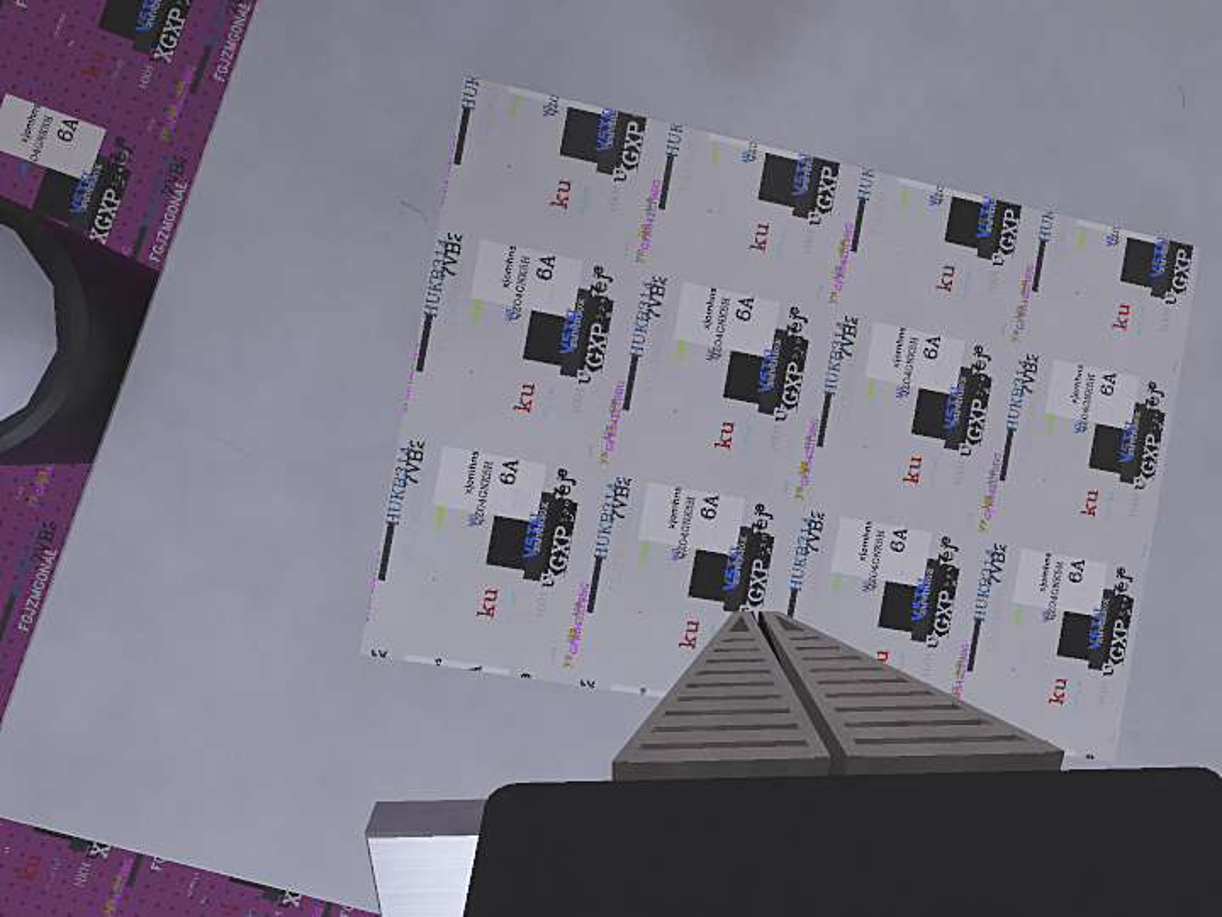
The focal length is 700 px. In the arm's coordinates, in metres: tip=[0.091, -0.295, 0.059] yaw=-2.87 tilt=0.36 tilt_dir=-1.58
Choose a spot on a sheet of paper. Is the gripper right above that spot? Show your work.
Sheet of paper: at (774, 418)
Going straight down, the gripper lands at: (663, 553)
Error right in the image ≈ 0.044 m
Error up in the image ≈ 0.049 m
Image right, in the arm's axes = (cos(yaw), sin(yaw)) = (cos(-2.87), sin(-2.87)) = (-0.963, -0.268)
Image up, in the arm's axes = (-sin(yaw), cos(yaw)) = (0.268, -0.963)
Move = error right × image right + error up × image up = 0.044 × (-0.963, -0.268) + 0.049 × (0.268, -0.963) = (-0.029, -0.059) m
Target = tip + move = (0.091, -0.295) + (-0.029, -0.059) = (0.062, -0.354) m
Length of the move = √((-0.029)² + (-0.059)²) = 0.066 m
Lined up (within 0.02 m)? 0.066 ≥ 0.02, so no
